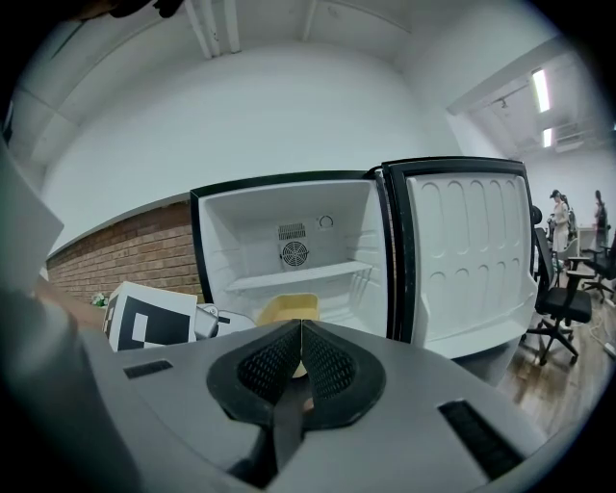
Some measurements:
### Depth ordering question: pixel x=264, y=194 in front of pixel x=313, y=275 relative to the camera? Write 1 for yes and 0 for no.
1

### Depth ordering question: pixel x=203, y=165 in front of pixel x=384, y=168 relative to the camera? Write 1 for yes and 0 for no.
0

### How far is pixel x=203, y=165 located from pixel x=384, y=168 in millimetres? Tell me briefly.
819 millimeters

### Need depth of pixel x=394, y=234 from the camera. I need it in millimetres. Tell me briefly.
Close to 271 millimeters.

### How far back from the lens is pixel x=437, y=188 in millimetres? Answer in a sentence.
I'd estimate 222 millimeters.

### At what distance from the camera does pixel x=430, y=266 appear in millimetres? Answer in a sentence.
The depth is 241 millimeters.

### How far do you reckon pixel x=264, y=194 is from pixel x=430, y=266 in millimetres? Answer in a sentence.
That's roughly 373 millimeters.

